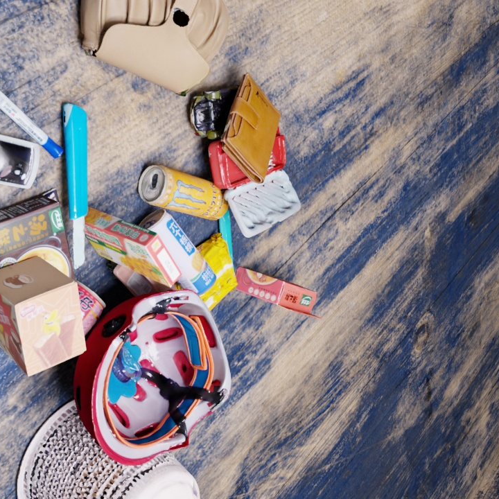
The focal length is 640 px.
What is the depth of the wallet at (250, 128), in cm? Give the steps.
Edge pixels: (248, 73), (262, 182)
Actual span ≈ 16.3 cm
Span in pixels = sqrt((262 - 248)^2 + (182 - 73)^2) = 110 px
Distance from the camera = focal length * actual span / span in pixels = 640 * 16.3 / 110 = 94.8 cm
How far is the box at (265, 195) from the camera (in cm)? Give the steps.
Edge pixels: (221, 141), (244, 235)
Actual span ≈ 15.4 cm
Span in pixels = sqrt((244 - 221)^2 + (235 - 141)^2) = 97 px
Distance from the camera = focal length * actual span / span in pixels = 640 * 15.4 / 97 = 101.6 cm
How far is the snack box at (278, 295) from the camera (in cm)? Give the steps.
Edge pixels: (236, 277), (314, 303)
Actual span ≈ 14.6 cm
Span in pixels = sqrt((314 - 236)^2 + (303 - 277)^2) = 82 px
Distance from the camera = focal length * actual span / span in pixels = 640 * 14.6 / 82 = 114.0 cm
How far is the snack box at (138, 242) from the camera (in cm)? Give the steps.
Edge pixels: (84, 226), (180, 271)
Actual span ≈ 13.7 cm
Span in pixels = sqrt((180 - 84)^2 + (271 - 226)^2) = 106 px
Distance from the camera = focal length * actual span / span in pixels = 640 * 13.7 / 106 = 82.7 cm
